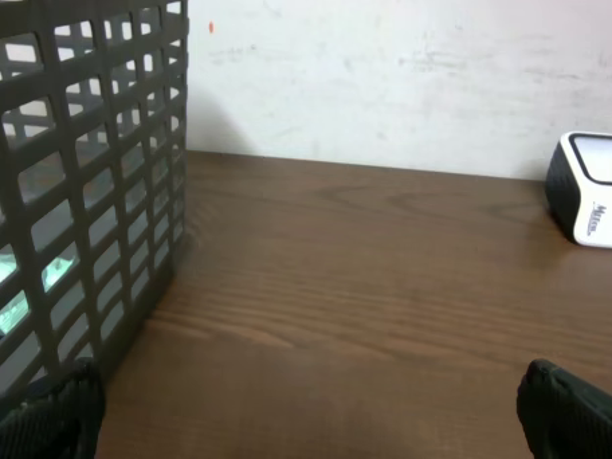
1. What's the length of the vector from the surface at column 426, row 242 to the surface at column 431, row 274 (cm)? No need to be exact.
It's about 5 centimetres.
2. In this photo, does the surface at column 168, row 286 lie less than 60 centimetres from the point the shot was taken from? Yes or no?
Yes.
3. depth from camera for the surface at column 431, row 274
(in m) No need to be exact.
0.40 metres or so.
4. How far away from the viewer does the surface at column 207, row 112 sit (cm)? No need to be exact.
58 centimetres, roughly.
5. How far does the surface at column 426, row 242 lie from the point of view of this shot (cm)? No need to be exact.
Roughly 44 centimetres.
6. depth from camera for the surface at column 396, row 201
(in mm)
It's roughly 514 millimetres from the lens.
